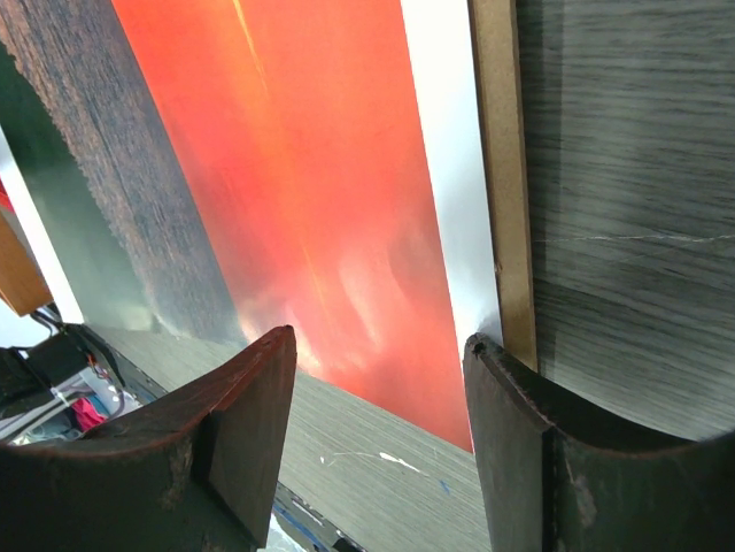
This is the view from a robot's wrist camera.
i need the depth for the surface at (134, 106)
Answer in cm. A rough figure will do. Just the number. 22
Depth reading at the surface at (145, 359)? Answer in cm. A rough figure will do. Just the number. 53
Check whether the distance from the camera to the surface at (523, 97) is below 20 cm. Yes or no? yes
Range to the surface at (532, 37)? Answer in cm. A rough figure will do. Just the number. 10
